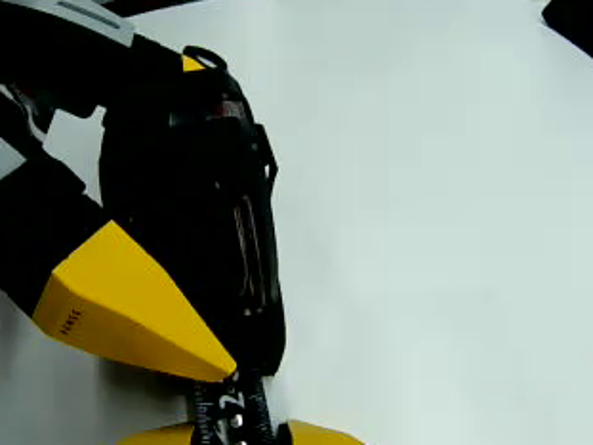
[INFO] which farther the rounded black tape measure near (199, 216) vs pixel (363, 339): Pixel (363, 339).
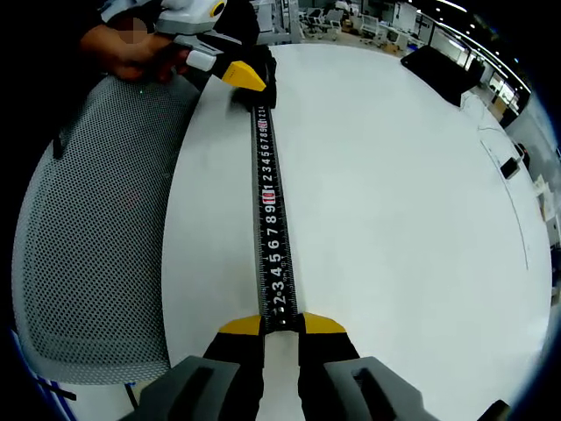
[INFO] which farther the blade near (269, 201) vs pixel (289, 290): The blade near (269, 201).
